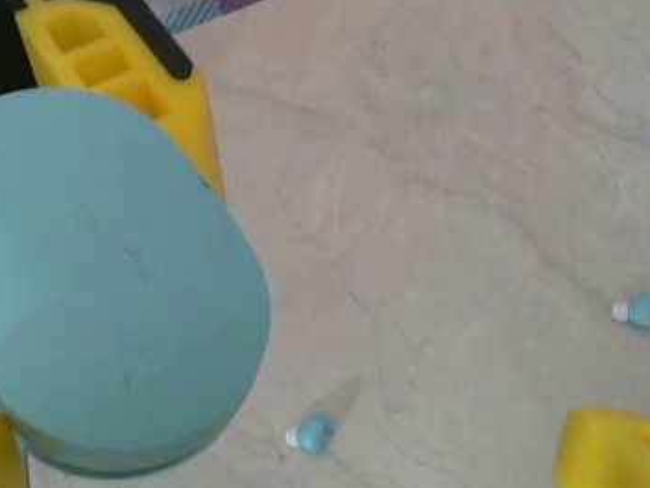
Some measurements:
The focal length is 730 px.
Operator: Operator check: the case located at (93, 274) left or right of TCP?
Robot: left
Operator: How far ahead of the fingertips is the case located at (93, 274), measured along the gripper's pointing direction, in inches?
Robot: 0.5 in
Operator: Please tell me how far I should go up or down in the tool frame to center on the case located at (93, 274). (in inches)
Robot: 0.7 in up
